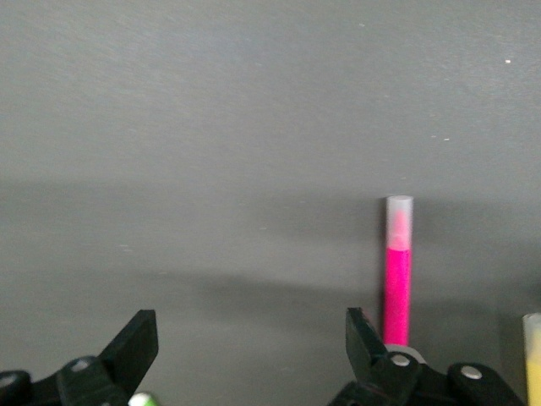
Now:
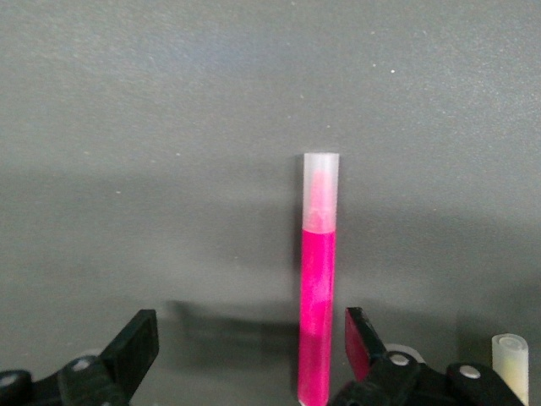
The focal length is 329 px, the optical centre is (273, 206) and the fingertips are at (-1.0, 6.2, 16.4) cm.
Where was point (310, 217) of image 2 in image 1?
[393, 240]
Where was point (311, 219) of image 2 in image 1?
[393, 241]
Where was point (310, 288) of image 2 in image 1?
[393, 287]
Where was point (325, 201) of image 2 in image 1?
[404, 230]
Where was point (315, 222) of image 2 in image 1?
[397, 243]
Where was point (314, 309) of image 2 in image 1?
[397, 302]
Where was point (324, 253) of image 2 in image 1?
[403, 263]
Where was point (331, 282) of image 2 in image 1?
[409, 282]
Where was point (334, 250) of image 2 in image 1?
[410, 261]
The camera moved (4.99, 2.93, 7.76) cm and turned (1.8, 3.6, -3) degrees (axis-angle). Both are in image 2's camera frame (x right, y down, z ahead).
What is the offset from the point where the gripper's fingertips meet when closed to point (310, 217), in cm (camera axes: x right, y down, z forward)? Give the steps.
In image 1: (393, 240)
Lens distortion: small
Without the rotation = (393, 240) rotated by (-1.8, -3.6, 3) degrees = (368, 255)
Disparity in x = 368 - 310 = 58 px
Pixels from centre = 368 - 273 = 95 px
Depth = (focal length * move right - pixels from centre * move ahead) / disparity = (329 * 4.99 - 95 * 7.76) / 58 = (1641.71 - 737.2) / 58 = 904.51 / 58 = 15.6 cm
Right of the camera = (x - centre x) * depth / focal length = (310 - 273) * 15.6 / 329 = 1.8 cm
Down from the camera = (y - centre y) * depth / focal length = (217 - 206) * 15.6 / 329 = 0.5 cm
From the fingertips = (right, down, depth) - fingertips = (1.8, 0.5, 15.6) - (-1.0, 6.2, 16.4) = (2.8, -5.7, -0.8) cm
Between the fingers? no
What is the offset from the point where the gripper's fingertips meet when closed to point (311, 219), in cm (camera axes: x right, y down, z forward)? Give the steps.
In image 1: (393, 241)
Lens distortion: small
Without the rotation = (393, 241) rotated by (-1.8, -3.6, 3) degrees = (368, 256)
Disparity in x = 368 - 311 = 57 px
Pixels from centre = 368 - 273 = 95 px
Depth = (focal length * move right - pixels from centre * move ahead) / disparity = (329 * 4.99 - 95 * 7.76) / 57 = (1641.71 - 737.2) / 57 = 904.51 / 57 = 15.9 cm
Right of the camera = (x - centre x) * depth / focal length = (311 - 273) * 15.9 / 329 = 1.8 cm
Down from the camera = (y - centre y) * depth / focal length = (219 - 206) * 15.9 / 329 = 0.6 cm
From the fingertips = (right, down, depth) - fingertips = (1.8, 0.6, 15.9) - (-1.0, 6.2, 16.4) = (2.8, -5.6, -0.5) cm
Between the fingers? no
